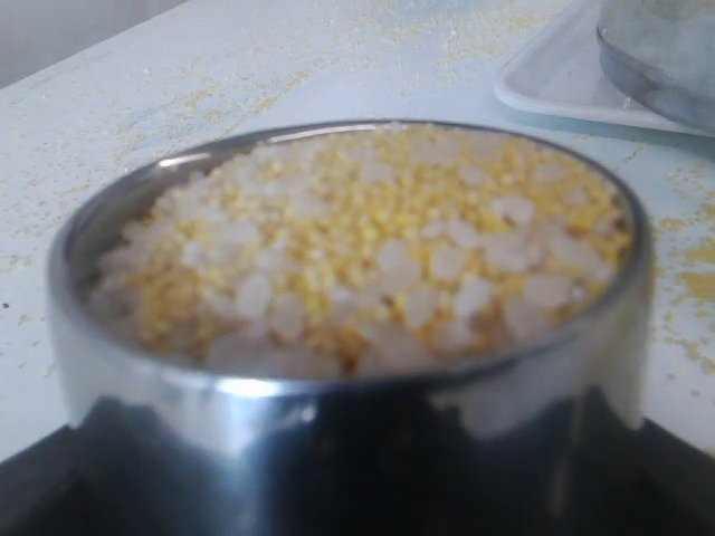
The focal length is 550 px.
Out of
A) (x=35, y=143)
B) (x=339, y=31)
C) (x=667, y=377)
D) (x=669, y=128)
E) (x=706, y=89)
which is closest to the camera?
(x=667, y=377)

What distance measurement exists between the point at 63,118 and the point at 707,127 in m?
0.335

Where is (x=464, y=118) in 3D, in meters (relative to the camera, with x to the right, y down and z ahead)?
(0.050, -0.058, 0.255)

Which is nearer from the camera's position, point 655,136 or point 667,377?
point 667,377

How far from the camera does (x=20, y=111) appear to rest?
1.190 ft

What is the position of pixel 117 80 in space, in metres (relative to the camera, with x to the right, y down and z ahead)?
(-0.162, -0.111, 0.377)

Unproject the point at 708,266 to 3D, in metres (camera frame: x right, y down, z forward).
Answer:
(0.102, 0.007, 0.161)

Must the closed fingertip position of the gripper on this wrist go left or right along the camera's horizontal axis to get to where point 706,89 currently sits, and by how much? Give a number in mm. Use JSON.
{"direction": "right", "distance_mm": 113}

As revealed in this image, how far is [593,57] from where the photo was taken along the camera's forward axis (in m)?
0.272

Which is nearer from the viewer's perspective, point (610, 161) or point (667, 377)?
point (667, 377)

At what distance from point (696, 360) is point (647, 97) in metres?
0.109

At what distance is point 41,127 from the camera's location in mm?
333

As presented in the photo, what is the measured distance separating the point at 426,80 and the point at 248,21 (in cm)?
21.2

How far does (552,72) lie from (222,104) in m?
0.178

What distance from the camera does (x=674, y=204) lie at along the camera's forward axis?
18.5cm

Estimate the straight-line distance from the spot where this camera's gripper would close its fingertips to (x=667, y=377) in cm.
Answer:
7.7

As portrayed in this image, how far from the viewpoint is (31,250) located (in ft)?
0.742

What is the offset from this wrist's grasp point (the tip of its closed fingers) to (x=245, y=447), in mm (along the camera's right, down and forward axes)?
(-13, -11, -63)

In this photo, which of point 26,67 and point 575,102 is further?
point 26,67

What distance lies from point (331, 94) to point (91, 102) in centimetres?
16.3

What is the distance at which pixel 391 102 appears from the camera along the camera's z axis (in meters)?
0.283

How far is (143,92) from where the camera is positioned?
1.159 ft

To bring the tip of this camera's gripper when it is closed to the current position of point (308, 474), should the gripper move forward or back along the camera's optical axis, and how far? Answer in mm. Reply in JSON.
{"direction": "back", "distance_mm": 64}

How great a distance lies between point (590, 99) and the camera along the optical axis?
0.241 meters

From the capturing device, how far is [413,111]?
10.66 inches

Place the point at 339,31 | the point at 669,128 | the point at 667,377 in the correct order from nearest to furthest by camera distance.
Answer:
the point at 667,377
the point at 669,128
the point at 339,31

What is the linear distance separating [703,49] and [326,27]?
275 millimetres
